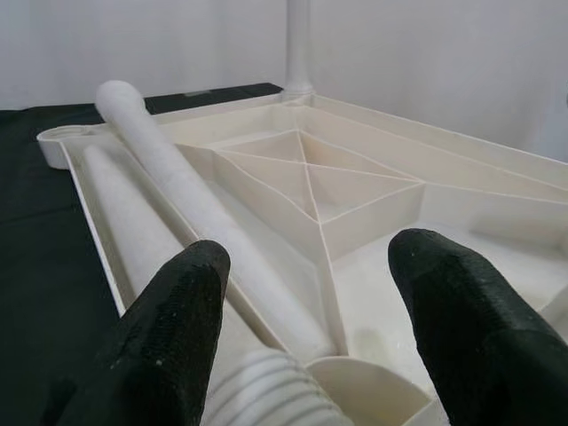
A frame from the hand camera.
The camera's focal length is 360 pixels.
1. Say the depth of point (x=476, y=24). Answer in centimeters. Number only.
83.6
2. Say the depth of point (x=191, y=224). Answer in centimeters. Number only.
20.2
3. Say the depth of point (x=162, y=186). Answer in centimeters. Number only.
23.0
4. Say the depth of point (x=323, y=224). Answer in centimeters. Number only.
19.4
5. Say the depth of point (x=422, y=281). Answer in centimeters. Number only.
8.0
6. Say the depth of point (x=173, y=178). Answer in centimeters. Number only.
22.8
